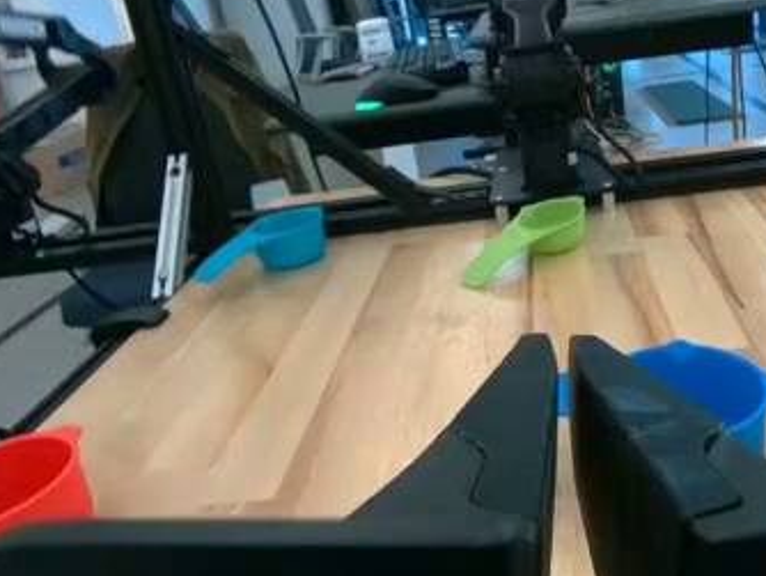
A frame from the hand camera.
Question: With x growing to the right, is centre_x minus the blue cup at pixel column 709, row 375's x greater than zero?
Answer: no

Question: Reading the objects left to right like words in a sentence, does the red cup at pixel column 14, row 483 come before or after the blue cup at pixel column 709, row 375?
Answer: before

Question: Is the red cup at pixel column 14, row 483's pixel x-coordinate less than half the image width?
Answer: yes

